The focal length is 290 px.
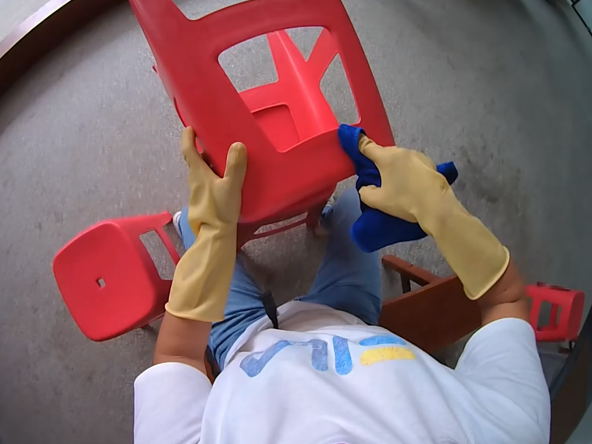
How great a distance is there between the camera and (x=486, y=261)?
0.290 meters

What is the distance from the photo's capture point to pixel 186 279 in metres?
0.349

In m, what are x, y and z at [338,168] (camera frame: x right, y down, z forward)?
(0.059, -0.073, 0.384)

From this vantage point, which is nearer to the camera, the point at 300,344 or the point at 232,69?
the point at 300,344

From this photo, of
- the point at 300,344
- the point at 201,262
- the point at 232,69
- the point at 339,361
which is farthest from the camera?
the point at 232,69

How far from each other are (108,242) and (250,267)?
2.037 ft

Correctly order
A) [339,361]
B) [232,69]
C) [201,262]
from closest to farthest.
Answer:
[339,361] < [201,262] < [232,69]

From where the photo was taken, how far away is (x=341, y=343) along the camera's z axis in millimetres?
287

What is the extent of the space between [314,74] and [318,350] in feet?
1.985

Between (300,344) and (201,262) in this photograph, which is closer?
(300,344)

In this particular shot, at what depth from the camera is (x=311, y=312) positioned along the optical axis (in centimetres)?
50.2

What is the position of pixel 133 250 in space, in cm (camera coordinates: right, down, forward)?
(-39.9, 7.6, 61.9)

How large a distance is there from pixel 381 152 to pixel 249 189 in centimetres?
17.5

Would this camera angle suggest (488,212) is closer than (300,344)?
No

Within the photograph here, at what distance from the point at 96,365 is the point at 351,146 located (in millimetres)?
1417

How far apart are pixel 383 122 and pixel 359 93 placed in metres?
0.065

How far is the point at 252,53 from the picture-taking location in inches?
48.09

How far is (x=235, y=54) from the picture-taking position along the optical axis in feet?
3.969

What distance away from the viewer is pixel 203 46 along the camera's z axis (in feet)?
1.024

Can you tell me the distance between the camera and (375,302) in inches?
24.83

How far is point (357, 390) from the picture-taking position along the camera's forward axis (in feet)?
0.704

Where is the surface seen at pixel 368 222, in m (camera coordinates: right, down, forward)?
(0.098, 0.002, 0.374)

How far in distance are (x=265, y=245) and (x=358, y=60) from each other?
0.870 metres
